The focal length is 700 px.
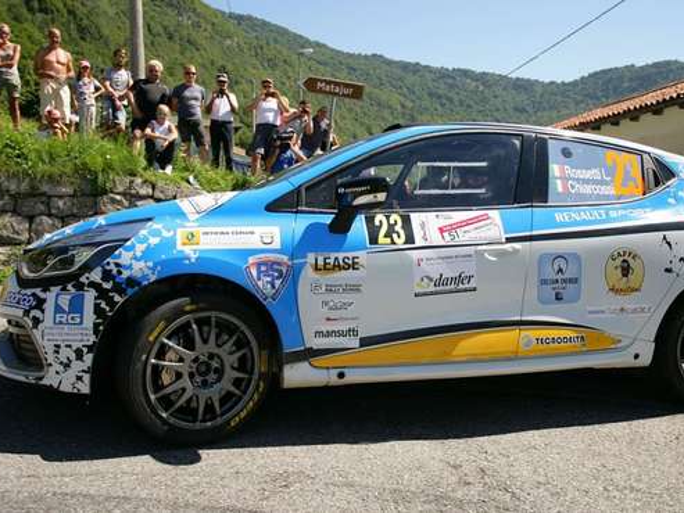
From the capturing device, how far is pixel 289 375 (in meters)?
3.72

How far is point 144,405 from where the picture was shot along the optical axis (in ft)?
11.4

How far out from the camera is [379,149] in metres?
4.06

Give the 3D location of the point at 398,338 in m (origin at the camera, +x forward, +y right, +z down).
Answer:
(3.84, 0.31, 0.45)

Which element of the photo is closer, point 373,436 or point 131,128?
point 373,436

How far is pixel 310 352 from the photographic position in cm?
373

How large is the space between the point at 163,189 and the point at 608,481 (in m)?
7.50

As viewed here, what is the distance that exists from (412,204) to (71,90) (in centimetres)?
1100

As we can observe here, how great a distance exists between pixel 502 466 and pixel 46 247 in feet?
8.63

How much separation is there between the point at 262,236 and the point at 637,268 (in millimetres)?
2325

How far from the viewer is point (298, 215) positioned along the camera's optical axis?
12.4ft

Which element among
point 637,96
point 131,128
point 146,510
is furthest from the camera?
point 637,96

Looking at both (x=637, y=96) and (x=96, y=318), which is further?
(x=637, y=96)

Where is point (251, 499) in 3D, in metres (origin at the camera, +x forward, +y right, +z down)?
(3.10, -0.40, 1.07)

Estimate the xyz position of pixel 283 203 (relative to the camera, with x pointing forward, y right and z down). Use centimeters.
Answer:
(381, -32, -29)

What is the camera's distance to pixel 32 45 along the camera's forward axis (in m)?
59.4

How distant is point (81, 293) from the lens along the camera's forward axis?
3.44m

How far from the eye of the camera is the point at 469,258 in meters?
3.94

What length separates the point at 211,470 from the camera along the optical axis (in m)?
3.38

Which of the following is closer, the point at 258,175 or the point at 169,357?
the point at 169,357

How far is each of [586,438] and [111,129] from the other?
29.8 feet

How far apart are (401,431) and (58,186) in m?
6.53

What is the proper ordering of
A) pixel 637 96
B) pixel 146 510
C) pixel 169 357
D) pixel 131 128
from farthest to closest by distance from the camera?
pixel 637 96 > pixel 131 128 > pixel 169 357 > pixel 146 510
